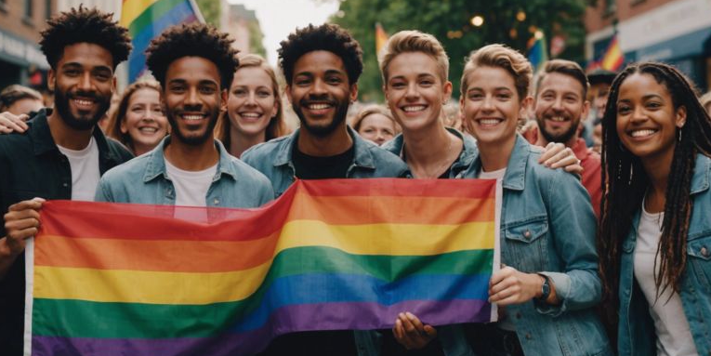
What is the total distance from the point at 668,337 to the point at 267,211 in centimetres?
180

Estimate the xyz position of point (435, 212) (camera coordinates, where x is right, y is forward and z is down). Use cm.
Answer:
(36, 372, 16)

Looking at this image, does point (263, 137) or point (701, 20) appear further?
point (701, 20)

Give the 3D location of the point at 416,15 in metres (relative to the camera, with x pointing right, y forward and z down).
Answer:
(1.88, 24.97, -4.99)

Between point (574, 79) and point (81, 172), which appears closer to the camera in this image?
point (81, 172)

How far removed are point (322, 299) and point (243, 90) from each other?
2.44 m

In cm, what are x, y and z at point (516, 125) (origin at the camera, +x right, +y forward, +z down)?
(77, 392, -25)

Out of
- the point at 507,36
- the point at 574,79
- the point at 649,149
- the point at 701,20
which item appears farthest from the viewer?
the point at 507,36

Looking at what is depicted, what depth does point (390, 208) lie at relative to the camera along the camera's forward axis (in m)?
3.73

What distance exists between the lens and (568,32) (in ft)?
82.3

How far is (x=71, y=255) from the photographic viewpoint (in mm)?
3511

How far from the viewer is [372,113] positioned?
6676mm

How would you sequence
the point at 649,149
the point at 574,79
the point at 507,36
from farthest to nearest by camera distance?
the point at 507,36
the point at 574,79
the point at 649,149

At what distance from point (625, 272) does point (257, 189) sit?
1.67 meters

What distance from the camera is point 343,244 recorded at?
3.70m

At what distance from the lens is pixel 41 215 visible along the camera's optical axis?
3457mm

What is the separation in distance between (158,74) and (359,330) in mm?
1507

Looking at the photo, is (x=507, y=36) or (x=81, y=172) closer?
(x=81, y=172)

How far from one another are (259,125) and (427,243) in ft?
7.61

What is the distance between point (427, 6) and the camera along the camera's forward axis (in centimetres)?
2450

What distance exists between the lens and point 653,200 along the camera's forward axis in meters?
3.63

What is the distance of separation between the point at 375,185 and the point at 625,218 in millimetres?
1118

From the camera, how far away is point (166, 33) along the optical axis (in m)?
3.77
